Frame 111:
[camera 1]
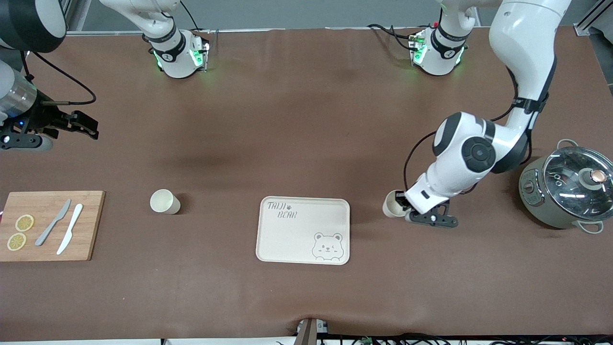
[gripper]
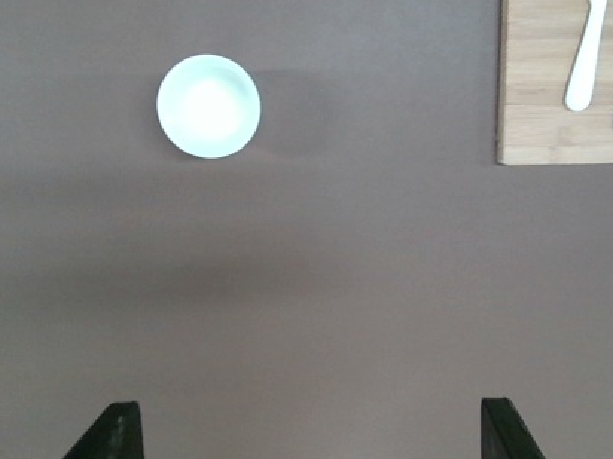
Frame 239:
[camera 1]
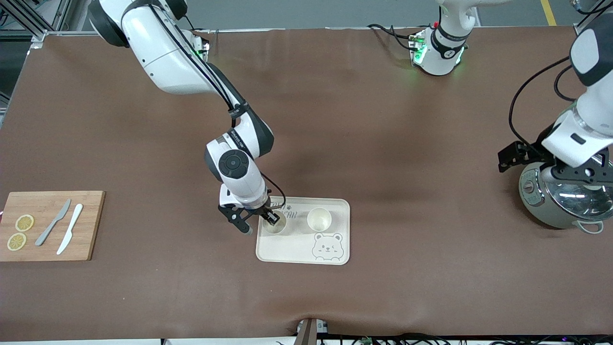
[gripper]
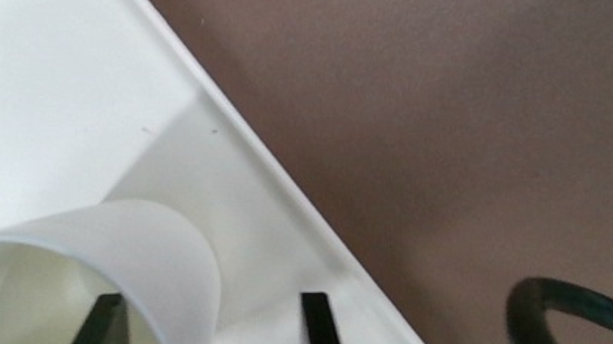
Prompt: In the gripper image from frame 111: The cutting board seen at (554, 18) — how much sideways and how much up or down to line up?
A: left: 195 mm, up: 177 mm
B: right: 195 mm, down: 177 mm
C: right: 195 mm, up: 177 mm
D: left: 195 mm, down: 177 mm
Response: C: right: 195 mm, up: 177 mm

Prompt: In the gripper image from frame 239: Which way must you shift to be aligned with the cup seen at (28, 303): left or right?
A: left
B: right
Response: A: left

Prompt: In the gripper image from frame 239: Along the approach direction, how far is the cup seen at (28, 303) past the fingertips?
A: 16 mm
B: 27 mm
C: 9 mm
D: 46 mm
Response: B: 27 mm

